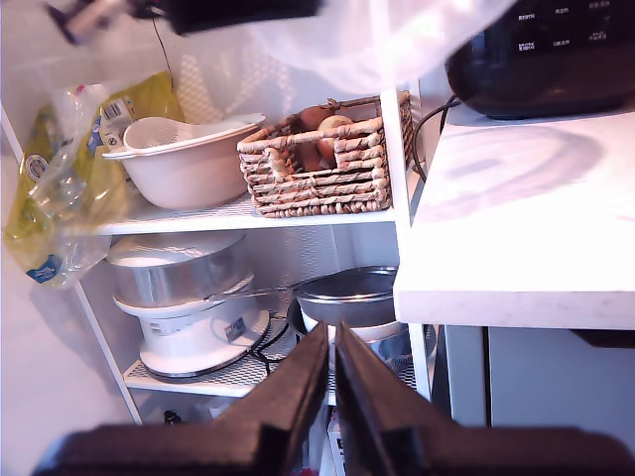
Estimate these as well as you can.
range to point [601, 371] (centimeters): 21
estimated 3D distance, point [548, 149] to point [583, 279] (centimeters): 23
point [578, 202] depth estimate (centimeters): 27
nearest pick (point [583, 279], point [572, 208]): point [583, 279]
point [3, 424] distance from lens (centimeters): 74
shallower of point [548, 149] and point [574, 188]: point [574, 188]
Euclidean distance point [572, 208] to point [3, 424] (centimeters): 89
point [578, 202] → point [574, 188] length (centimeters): 3
